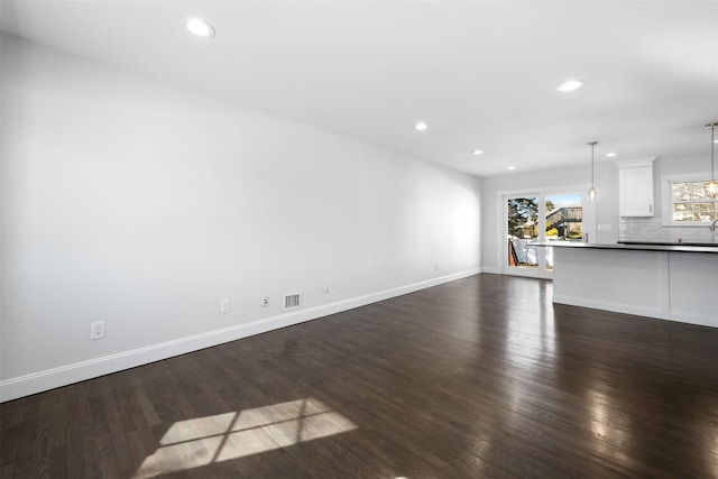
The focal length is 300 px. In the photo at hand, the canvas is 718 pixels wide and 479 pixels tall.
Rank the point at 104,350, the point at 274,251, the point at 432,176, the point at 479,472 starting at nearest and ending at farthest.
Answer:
1. the point at 479,472
2. the point at 104,350
3. the point at 274,251
4. the point at 432,176

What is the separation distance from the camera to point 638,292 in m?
4.25

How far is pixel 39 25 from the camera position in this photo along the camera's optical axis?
210 cm

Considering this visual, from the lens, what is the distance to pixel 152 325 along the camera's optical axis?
2797 millimetres

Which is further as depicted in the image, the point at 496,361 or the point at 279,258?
the point at 279,258

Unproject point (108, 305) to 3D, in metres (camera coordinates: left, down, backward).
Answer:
(2.18, 0.58, -2.57)

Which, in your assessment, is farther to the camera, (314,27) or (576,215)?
(576,215)

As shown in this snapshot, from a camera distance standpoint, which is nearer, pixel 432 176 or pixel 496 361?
pixel 496 361

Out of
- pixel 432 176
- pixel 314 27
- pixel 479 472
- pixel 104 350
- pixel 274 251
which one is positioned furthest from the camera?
pixel 432 176

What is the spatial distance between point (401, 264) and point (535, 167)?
4061mm

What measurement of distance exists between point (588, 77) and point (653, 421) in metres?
2.83

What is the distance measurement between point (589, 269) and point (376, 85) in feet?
14.3

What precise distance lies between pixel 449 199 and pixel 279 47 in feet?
17.4

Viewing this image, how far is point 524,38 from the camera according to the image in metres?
2.21

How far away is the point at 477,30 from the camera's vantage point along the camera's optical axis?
2.13 m

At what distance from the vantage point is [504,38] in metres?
2.21

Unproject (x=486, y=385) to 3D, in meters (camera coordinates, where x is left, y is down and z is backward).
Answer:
(-1.01, 1.15, -2.34)

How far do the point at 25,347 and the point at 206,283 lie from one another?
1.33m

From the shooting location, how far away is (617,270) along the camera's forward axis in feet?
14.5

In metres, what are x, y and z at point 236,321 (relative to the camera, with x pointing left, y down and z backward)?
(1.40, 0.93, -3.36)

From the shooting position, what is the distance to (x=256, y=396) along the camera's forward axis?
2.23 m

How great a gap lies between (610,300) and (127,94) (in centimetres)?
656

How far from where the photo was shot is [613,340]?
3283mm
